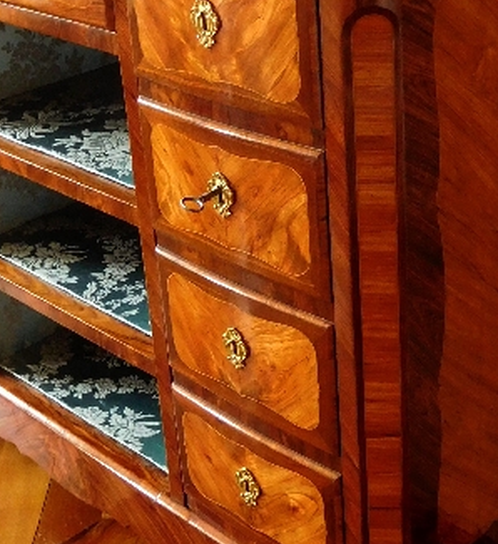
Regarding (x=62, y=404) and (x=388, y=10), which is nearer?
(x=388, y=10)

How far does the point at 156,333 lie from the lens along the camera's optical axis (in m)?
1.11

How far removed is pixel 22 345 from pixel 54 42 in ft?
1.21

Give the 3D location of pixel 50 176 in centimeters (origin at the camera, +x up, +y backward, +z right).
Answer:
(9, -119, -20)

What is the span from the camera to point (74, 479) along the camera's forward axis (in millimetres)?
1326

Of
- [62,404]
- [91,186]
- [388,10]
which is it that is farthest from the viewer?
[62,404]

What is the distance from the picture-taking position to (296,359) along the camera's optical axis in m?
0.96

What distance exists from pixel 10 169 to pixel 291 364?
42 centimetres

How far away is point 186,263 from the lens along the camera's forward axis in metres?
1.03

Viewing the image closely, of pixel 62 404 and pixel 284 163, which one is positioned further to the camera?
pixel 62 404

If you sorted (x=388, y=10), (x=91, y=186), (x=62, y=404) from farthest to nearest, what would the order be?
(x=62, y=404) > (x=91, y=186) > (x=388, y=10)

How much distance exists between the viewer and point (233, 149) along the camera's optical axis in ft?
3.01

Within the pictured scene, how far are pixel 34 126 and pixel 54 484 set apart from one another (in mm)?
498

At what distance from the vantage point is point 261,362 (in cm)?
99

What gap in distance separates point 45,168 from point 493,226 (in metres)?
0.47

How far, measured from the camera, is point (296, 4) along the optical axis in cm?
81

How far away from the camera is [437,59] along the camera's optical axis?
0.84 meters

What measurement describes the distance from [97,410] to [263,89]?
568mm

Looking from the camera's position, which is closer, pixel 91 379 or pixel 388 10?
pixel 388 10

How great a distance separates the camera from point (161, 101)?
967 mm

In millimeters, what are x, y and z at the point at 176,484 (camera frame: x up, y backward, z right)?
(-208, -1173, -71)

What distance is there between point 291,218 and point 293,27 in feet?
0.48

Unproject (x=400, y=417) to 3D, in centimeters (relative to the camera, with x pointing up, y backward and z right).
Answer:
(-11, -93, 12)
